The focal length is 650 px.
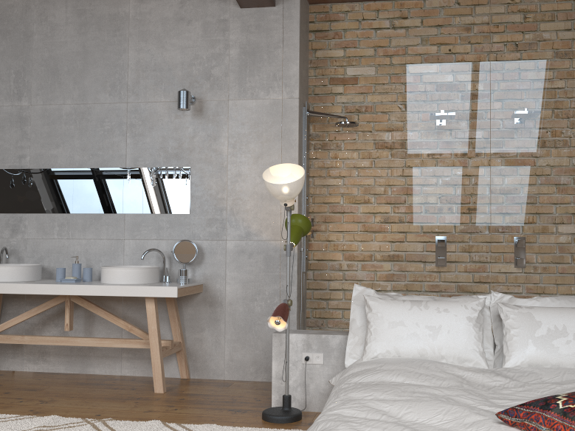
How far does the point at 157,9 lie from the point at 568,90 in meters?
3.30

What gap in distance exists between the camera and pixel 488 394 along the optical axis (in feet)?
10.2

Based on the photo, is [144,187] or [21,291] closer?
[21,291]

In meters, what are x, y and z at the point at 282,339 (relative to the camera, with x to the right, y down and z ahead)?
(-0.03, 0.81, 4.28)

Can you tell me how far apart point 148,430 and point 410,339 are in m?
1.57

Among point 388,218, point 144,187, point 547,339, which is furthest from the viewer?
point 144,187

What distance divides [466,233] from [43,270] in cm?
348

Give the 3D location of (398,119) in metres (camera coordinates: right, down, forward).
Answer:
(0.75, -0.65, 4.39)

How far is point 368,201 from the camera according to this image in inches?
173

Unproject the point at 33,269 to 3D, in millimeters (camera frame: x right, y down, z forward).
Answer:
(-1995, 427, 5259)

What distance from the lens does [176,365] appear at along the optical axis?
5297 mm

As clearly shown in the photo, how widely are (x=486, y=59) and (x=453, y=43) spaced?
0.80ft

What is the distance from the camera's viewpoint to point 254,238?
521cm

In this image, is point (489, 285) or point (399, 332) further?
point (489, 285)

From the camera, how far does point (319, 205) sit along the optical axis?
4.47 meters

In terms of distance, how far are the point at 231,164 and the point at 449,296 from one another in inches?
80.7

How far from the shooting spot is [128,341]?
509 cm

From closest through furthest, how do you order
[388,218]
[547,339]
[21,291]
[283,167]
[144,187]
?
[547,339], [283,167], [388,218], [21,291], [144,187]

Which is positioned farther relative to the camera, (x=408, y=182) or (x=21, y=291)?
(x=21, y=291)

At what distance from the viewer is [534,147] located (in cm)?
420

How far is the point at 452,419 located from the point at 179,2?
163 inches

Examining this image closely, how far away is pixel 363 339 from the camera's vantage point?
3927 millimetres

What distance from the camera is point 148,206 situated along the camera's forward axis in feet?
17.7
